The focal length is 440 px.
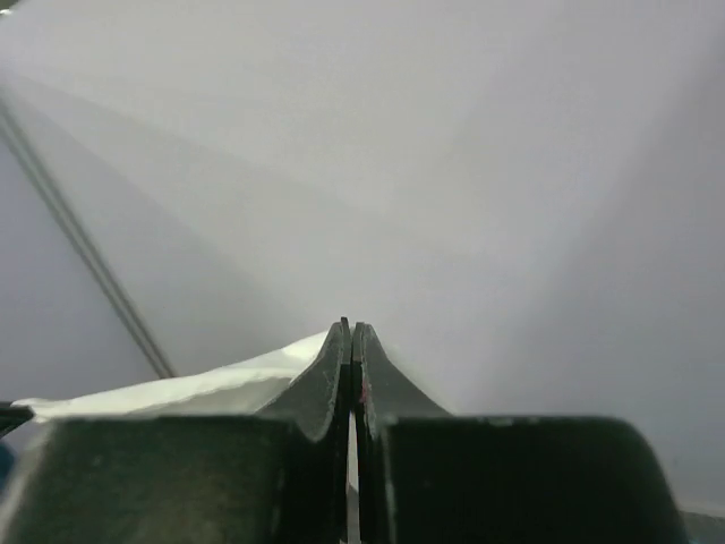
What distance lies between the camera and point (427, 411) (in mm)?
77

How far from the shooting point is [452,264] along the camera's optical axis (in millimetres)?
591

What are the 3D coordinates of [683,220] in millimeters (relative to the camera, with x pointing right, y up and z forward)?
(334, 55, 453)

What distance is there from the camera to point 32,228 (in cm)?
83.5

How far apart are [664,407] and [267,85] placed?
2.179 ft

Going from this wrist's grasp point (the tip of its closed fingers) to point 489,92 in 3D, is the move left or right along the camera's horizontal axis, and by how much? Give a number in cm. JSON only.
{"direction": "right", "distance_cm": 13.9}

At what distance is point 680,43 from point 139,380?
42.85 inches

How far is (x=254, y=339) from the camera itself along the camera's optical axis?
844 millimetres

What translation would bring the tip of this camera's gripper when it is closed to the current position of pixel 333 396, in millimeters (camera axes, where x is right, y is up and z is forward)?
(-3, -4, -61)

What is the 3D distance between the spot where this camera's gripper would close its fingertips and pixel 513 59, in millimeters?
410

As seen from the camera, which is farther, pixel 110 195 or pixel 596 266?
pixel 110 195

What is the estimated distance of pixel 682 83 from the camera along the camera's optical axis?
399mm

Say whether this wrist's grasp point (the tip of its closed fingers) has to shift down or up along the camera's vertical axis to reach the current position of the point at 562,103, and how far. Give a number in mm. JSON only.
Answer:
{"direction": "up", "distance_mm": 193}

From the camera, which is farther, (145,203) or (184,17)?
(145,203)

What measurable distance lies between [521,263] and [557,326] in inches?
4.05

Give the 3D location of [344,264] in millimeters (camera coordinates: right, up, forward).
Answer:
(-23, 13, 664)

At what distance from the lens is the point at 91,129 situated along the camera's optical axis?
73.9 centimetres

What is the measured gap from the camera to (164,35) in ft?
1.95

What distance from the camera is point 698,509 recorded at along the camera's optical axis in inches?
24.73

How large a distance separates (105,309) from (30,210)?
0.791 feet

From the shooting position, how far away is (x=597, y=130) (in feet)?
1.46

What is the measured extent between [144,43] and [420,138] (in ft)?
1.37

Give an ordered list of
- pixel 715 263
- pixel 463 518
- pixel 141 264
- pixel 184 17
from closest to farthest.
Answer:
pixel 463 518
pixel 715 263
pixel 184 17
pixel 141 264

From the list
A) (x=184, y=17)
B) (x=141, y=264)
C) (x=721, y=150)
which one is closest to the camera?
(x=721, y=150)

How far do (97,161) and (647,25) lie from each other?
812mm

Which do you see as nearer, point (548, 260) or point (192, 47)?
point (548, 260)

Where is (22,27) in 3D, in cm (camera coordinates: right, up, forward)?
(-52.9, 38.3, 68.7)
